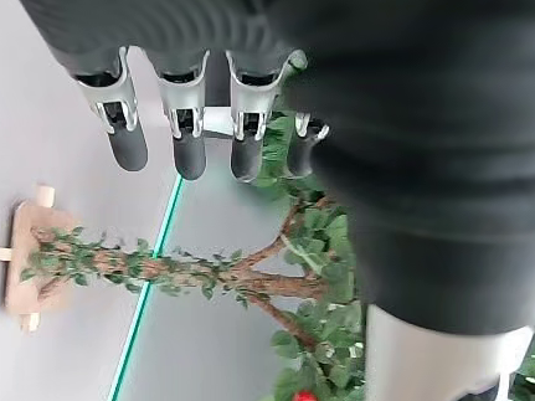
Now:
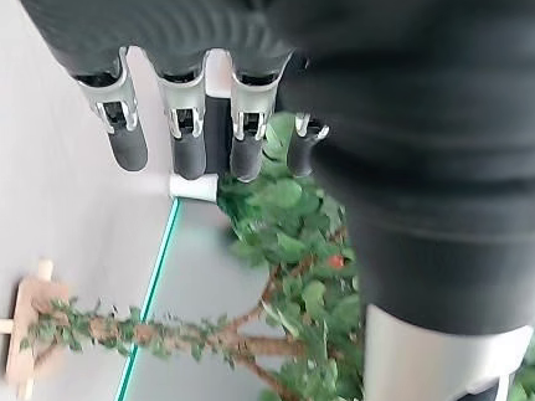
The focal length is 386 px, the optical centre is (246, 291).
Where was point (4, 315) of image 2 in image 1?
[1, 243]
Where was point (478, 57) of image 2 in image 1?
on the gripper
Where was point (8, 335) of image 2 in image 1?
[6, 263]
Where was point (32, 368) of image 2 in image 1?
[36, 299]
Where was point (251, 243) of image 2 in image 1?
[271, 175]
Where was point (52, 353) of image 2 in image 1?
[56, 284]
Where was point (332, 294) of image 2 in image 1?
hidden
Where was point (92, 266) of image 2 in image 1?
[98, 197]
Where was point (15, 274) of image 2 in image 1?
[12, 199]
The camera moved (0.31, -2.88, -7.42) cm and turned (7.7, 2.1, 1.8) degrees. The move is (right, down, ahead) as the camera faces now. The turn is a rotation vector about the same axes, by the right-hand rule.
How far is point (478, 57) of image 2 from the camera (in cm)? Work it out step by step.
Same point in image 1: it moves with the camera, so can't triangulate
Depth by eye ≈ 4.8 cm
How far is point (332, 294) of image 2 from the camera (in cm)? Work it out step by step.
Same point in image 1: hidden, so can't triangulate
Depth by eye ≈ 79.7 cm
